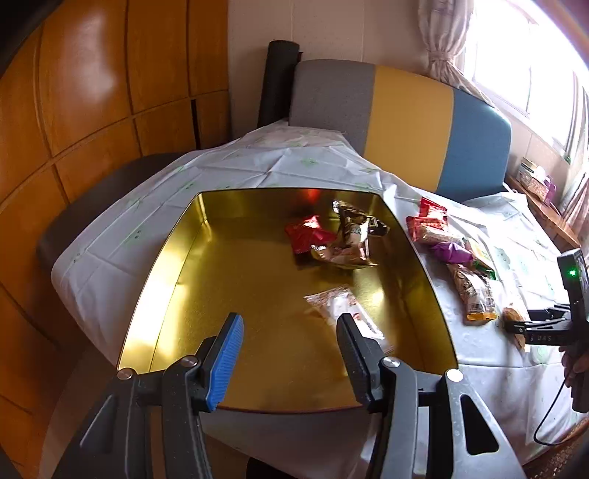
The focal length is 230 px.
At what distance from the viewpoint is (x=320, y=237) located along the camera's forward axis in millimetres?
277

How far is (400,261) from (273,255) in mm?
160

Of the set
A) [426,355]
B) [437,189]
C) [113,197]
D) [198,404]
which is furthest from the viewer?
[437,189]

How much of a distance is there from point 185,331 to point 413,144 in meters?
1.055

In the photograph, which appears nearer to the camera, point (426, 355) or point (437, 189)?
point (426, 355)

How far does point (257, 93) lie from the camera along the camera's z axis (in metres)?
1.125

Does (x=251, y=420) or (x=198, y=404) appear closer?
(x=198, y=404)

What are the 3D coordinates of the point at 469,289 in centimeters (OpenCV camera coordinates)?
(23.9, 4.3, 22.9)

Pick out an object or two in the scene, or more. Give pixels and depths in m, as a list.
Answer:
- gold tin (162, 258): 0.221 m
- pale packet (339, 306): 0.210 m
- gold crumpled packet (353, 240): 0.239 m
- red packet (307, 238): 0.279 m

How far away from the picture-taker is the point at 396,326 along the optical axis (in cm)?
21.5

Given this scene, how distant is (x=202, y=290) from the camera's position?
24.8 cm

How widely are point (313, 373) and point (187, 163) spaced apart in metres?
0.581

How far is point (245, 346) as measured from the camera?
20.3cm

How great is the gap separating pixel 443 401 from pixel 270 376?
15.8 centimetres

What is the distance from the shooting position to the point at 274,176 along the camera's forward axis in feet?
1.486

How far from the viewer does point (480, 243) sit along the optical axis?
0.333m

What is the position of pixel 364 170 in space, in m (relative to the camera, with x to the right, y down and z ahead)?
(0.182, -0.209, 0.500)

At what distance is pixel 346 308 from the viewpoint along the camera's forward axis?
20.9cm
